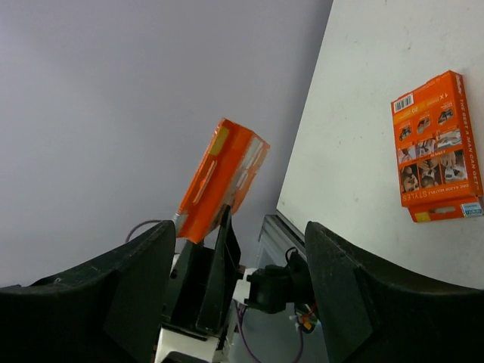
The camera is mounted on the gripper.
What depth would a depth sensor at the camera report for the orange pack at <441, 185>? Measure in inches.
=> 15.3 inches.
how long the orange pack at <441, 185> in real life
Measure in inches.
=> 7.7 inches.
